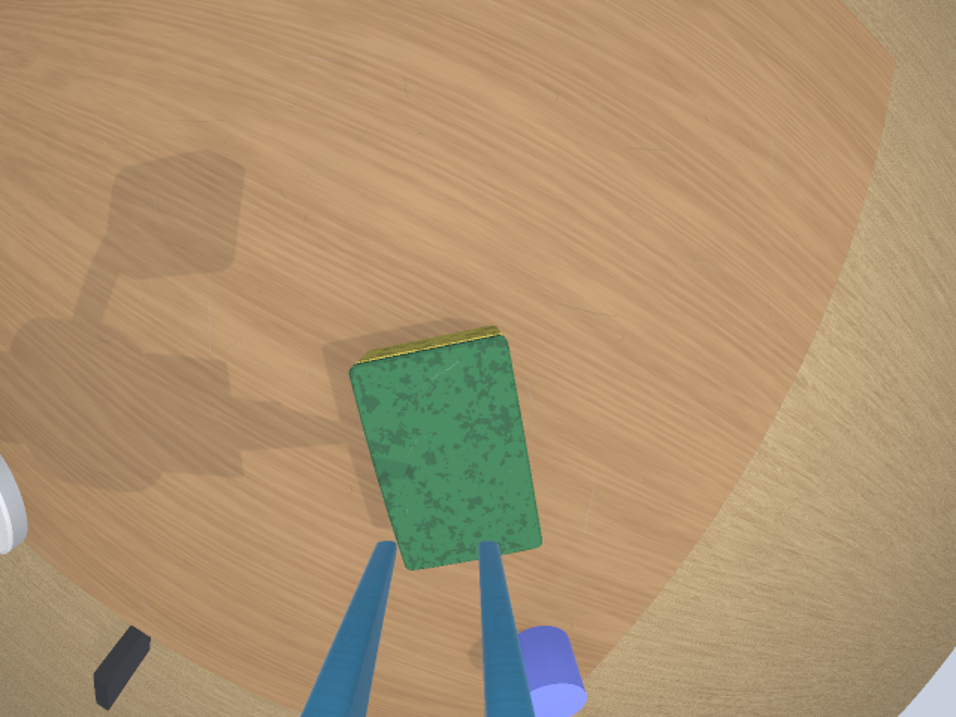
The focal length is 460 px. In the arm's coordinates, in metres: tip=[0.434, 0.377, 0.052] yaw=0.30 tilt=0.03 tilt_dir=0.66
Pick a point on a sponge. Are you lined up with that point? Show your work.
Sponge: at (448, 445)
Where the gripper would land: (440, 476)
Gap right in the image ≈ 0.003 m
Gap up in the image ≈ 0.013 m
Image right, in the arm's axes = (cos(yaw), sin(yaw)) = (cos(0.30), sin(0.30)) = (0.955, 0.296)
Image up, in the arm's axes = (-sin(yaw), cos(yaw)) = (-0.296, 0.955)
Move = gap right × image right + gap up × image up = 0.003 × (0.955, 0.296) + 0.013 × (-0.296, 0.955) = (-0.001, 0.013) m
Goal = tip + move = (0.434, 0.377) + (-0.001, 0.013) = (0.433, 0.390) m
Distance to move = √((-0.001)² + 0.013²) = 0.013 m
Lined up (within 0.02 m)? 0.013 < 0.02, so yes
